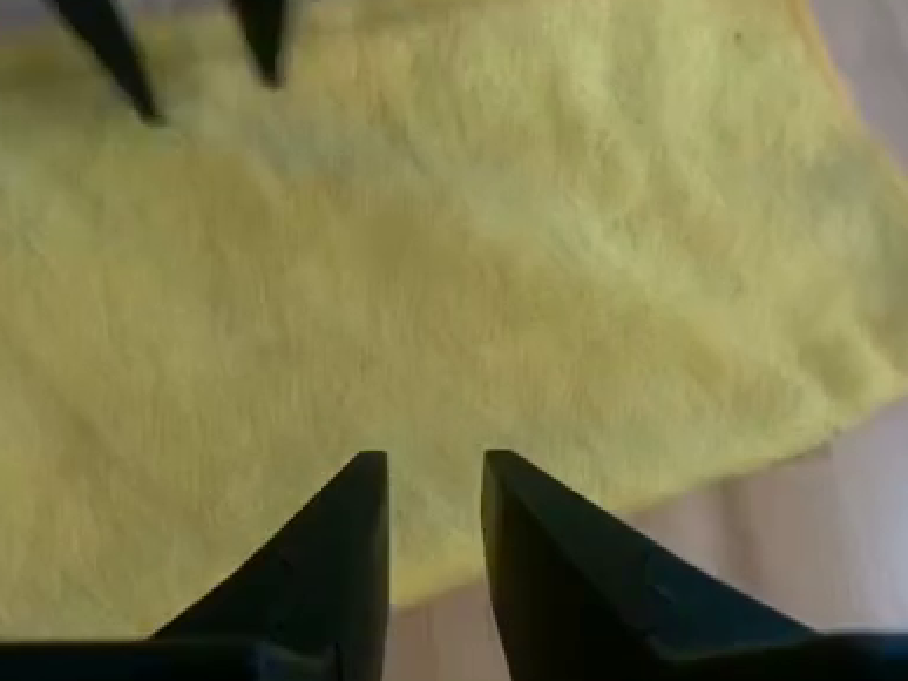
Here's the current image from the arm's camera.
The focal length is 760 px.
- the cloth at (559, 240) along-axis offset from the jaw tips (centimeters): 10.0
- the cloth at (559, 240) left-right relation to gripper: right
